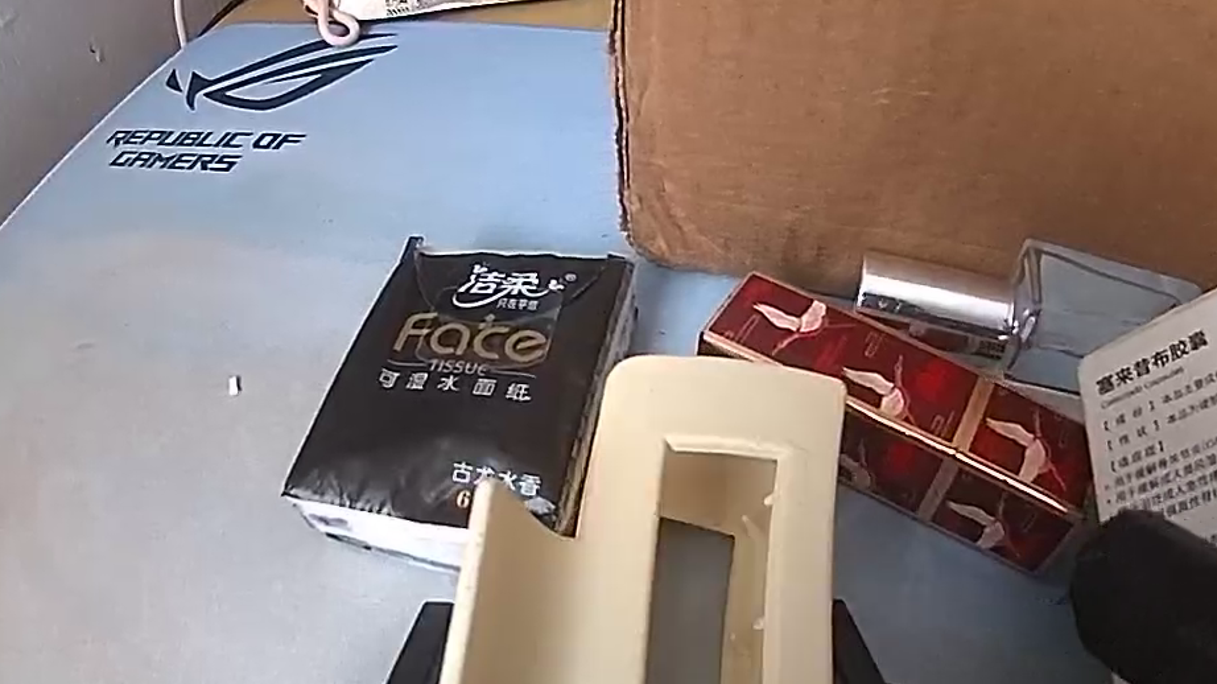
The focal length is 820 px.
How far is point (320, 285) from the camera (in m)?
0.182
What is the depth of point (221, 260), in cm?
19.0
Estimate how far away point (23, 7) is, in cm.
22.1
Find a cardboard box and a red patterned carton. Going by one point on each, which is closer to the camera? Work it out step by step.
Cardboard box: at (1089, 28), depth ≈ 10.5 cm
Red patterned carton: at (949, 445), depth ≈ 12.6 cm
Comparison: 10.5 < 12.6
Closer: cardboard box
